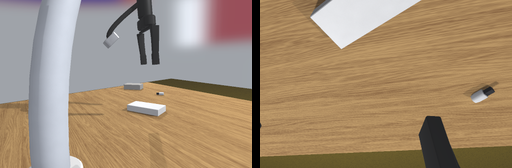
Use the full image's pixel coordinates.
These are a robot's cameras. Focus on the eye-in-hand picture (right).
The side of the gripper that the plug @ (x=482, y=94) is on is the right.
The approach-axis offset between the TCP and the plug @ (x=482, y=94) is 5 inches.
